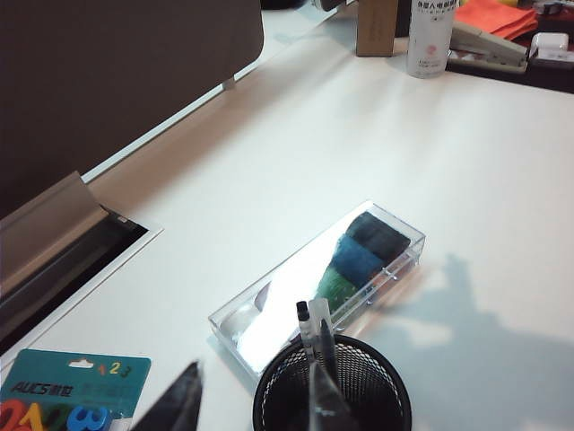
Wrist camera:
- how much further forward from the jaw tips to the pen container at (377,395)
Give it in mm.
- 113 mm
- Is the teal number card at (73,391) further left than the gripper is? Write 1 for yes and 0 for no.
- 1
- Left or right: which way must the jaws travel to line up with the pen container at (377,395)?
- right
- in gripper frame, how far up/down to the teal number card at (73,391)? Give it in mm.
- 222 mm down
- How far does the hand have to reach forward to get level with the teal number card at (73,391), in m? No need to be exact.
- 0.17 m
